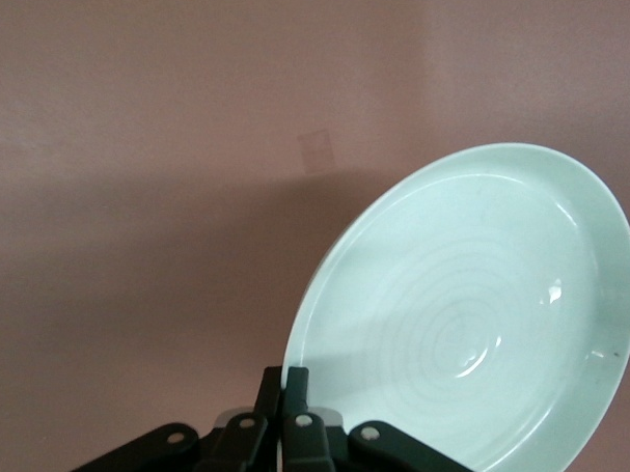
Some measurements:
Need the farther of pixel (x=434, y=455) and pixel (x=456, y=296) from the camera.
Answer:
pixel (x=456, y=296)
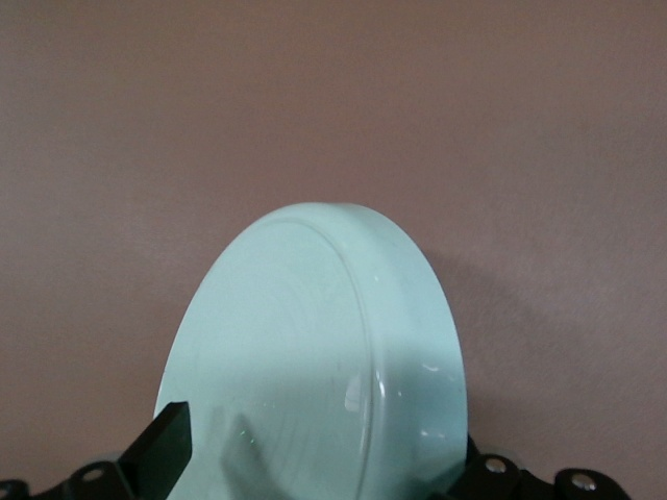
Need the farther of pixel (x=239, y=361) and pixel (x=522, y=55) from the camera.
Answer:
pixel (x=522, y=55)
